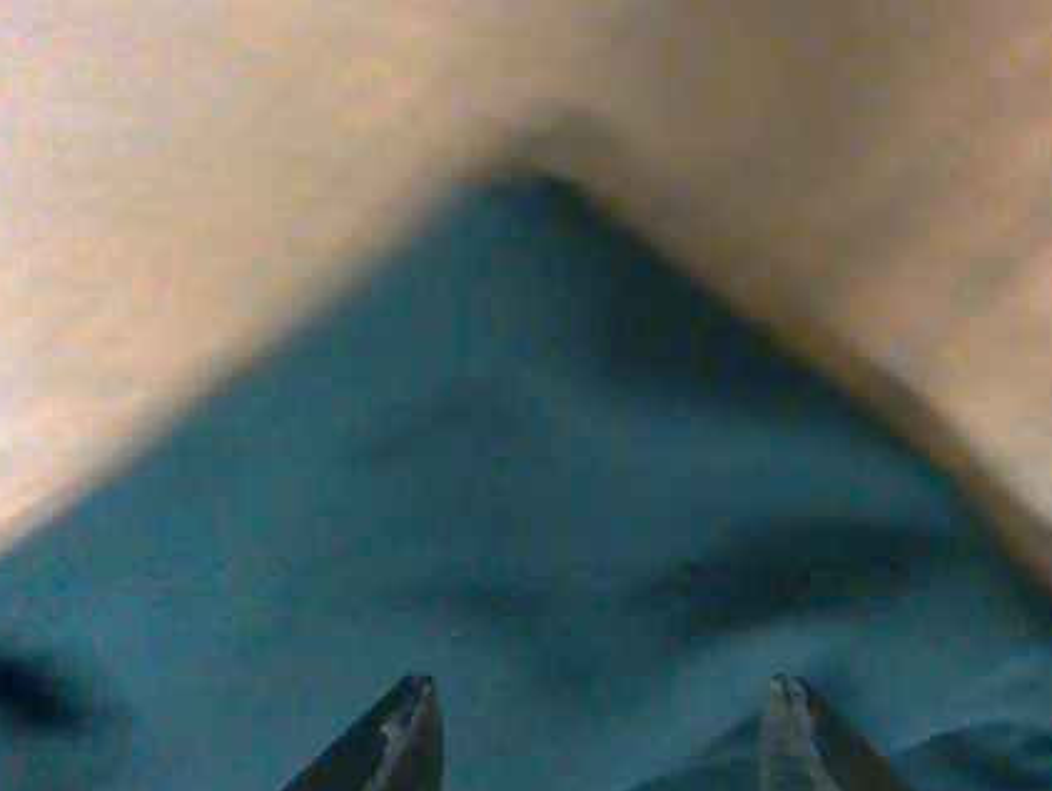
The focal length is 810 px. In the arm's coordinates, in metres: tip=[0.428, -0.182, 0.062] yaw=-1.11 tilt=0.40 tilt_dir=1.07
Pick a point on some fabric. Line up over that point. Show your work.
Fabric: pixel (529, 495)
Spot straight below the gripper: (685, 585)
Error right in the picture: about -0.032 m
Error up in the picture: about 0.016 m
Picture right, in the arm's axes = (cos(yaw), sin(yaw)) = (cos(-1.11), sin(-1.11)) = (0.445, -0.896)
Picture up, in the arm's axes = (-sin(yaw), cos(yaw)) = (0.896, 0.445)
Move = error right * picture right + error up * picture up = -0.032 * (0.445, -0.896) + 0.016 * (0.896, 0.445) = (0.000, 0.036) m
Goal = tip + move = (0.428, -0.182) + (0.000, 0.036) = (0.428, -0.146) m
Length of the move = sqrt(0.000^2 + 0.036^2) = 0.036 m
Lined up before the move (within 0.02 m)? 0.036 >= 0.02, so no
